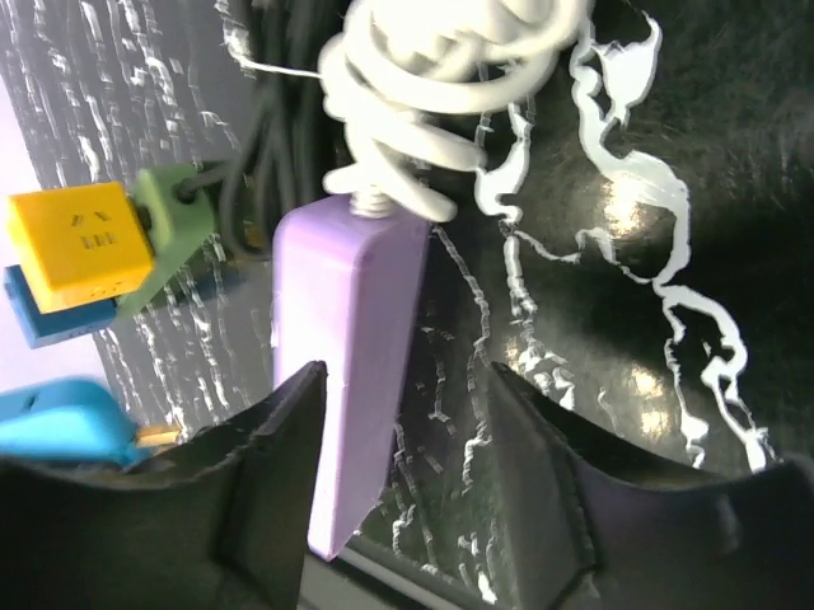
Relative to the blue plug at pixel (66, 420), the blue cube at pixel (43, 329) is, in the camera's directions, 17.4 cm to the left, 1.9 cm up and 22.4 cm forward.
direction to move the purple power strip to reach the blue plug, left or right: left
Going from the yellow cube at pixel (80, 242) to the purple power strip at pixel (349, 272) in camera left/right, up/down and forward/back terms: 17.6 cm to the right, 2.9 cm down and 14.1 cm back.
